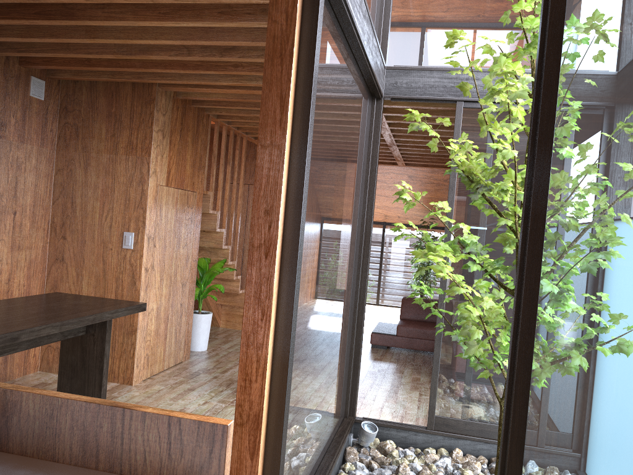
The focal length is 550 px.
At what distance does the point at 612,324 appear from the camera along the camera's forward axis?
1.65 metres

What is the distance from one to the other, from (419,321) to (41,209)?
4.29 m

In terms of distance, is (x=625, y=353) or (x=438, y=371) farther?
(x=438, y=371)

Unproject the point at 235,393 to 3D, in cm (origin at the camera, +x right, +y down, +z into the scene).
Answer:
(-70, 118, 423)

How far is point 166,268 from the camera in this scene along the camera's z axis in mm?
4565

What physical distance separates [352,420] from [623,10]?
2995 millimetres

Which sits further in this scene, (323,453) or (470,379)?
(470,379)

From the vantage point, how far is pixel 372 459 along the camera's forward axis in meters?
3.67

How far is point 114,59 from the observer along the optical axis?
3.74 m

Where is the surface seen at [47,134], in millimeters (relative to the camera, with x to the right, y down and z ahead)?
(-2146, -818, 4228)

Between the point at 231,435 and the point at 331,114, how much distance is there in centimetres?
176

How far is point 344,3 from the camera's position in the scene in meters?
2.30

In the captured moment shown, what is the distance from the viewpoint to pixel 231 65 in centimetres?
357

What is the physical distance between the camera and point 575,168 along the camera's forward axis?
5.47 ft

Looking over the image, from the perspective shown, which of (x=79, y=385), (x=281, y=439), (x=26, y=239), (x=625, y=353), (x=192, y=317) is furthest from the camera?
(x=192, y=317)

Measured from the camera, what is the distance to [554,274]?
66.1 inches

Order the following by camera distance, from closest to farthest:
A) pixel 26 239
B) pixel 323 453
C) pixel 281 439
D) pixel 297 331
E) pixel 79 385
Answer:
1. pixel 281 439
2. pixel 297 331
3. pixel 323 453
4. pixel 79 385
5. pixel 26 239

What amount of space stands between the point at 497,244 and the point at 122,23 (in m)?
2.64

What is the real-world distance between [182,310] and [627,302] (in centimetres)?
398

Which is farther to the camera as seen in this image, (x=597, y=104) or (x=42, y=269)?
(x=42, y=269)

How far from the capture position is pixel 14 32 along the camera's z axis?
3252 millimetres

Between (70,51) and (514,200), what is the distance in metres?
2.86

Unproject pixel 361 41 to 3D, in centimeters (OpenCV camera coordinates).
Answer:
(18, -100, 274)
